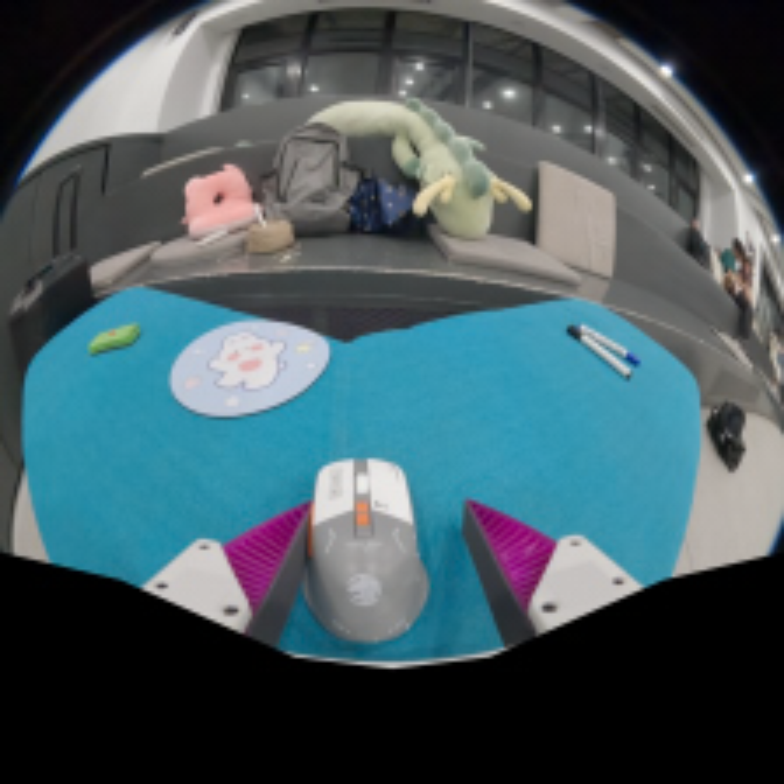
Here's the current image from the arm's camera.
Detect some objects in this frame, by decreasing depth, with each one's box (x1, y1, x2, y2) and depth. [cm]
1. gray cushion: [536, 161, 616, 276], 98.8 cm
2. dark blue bag: [350, 175, 420, 234], 90.7 cm
3. pink pillow: [182, 164, 256, 238], 85.6 cm
4. gray cushion: [427, 224, 581, 287], 82.5 cm
5. gray backpack: [262, 122, 360, 234], 81.4 cm
6. green dragon plush toy: [308, 98, 532, 238], 75.8 cm
7. beige pouch: [245, 220, 294, 256], 72.2 cm
8. gray cushion: [150, 228, 248, 266], 70.2 cm
9. round mouse pad: [172, 318, 329, 416], 31.9 cm

